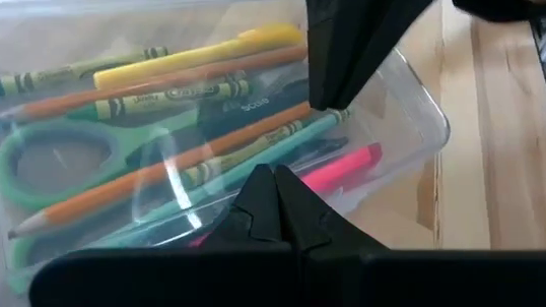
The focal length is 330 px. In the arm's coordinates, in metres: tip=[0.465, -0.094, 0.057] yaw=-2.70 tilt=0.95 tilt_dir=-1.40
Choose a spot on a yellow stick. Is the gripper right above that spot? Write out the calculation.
Yellow stick: at (196, 51)
Spot straight below the gripper: (218, 234)
Offset right in the picture ≈ -0.023 m
Offset up in the picture ≈ 0.113 m
Picture right, in the arm's axes = (cos(yaw), sin(yaw)) = (cos(-2.70), sin(-2.70)) = (-0.904, -0.427)
Picture up, in the arm's axes = (-sin(yaw), cos(yaw)) = (0.427, -0.904)
Move = offset right × picture right + offset up × picture up = -0.023 × (-0.904, -0.427) + 0.113 × (0.427, -0.904) = (0.069, -0.092) m
Target = tip + move = (0.465, -0.094) + (0.069, -0.092) = (0.534, -0.186) m
Length of the move = √(0.069² + (-0.092)²) = 0.115 m
Lined up (within 0.02 m)? 0.115 ≥ 0.02, so no
